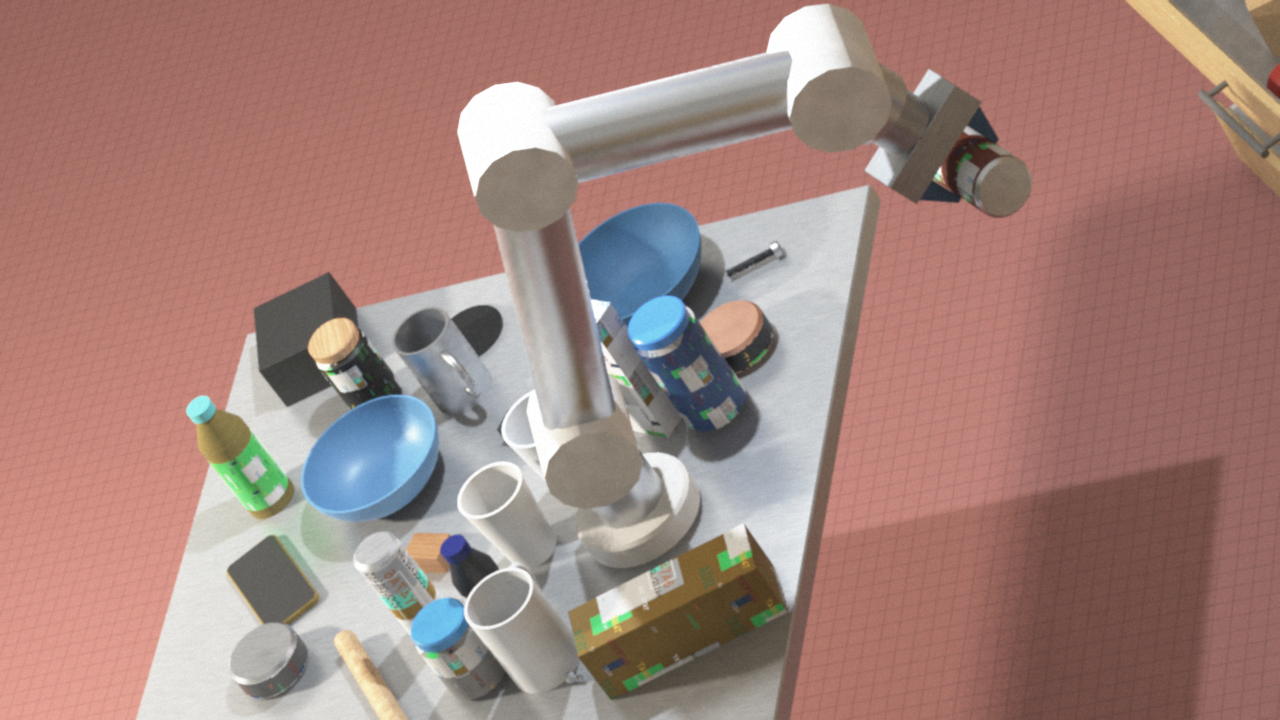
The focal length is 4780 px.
Tell me how far into the scene the box at (294, 334) sits, measured from the camera.
Answer: ~5.53 m
how far away is the cup at (507, 514) from the camera in this shot
Answer: ~5.09 m
Any idea how far the bowl at (372, 459) is from the box at (294, 334)?
Answer: ~0.21 m
Estimate how far the spot at pixel (321, 447) lies from the cup at (507, 514) in the physical scene.
Answer: ~0.37 m
